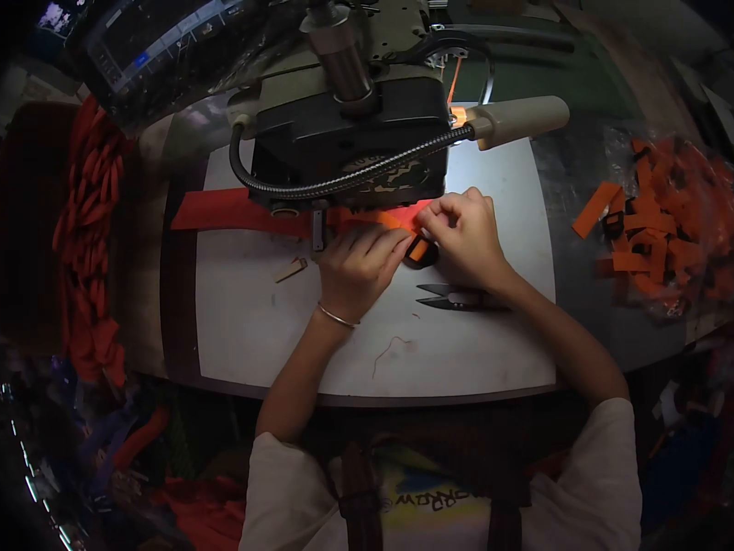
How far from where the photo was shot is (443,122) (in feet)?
0.388

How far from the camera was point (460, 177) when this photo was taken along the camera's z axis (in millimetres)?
337

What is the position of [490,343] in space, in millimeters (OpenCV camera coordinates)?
(143, 80, 301)

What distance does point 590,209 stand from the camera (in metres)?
0.292

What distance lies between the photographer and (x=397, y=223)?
1.091 feet

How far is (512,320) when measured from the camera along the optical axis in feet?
0.976

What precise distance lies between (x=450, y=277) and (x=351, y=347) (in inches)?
5.87

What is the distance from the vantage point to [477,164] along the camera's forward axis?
1.101 feet

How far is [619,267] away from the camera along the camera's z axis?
0.258 m

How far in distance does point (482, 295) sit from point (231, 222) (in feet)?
1.248

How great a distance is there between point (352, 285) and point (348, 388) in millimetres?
153

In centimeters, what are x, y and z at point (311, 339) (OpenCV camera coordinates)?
(-6.2, 7.1, 30.5)

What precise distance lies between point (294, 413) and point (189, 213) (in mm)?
379

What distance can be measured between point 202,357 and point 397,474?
35.2cm

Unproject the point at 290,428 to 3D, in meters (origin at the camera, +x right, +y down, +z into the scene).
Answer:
(-0.101, 0.194, 0.313)

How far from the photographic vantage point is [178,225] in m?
0.429

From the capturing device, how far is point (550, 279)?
0.300 meters

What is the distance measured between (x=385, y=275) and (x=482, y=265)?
0.324 feet
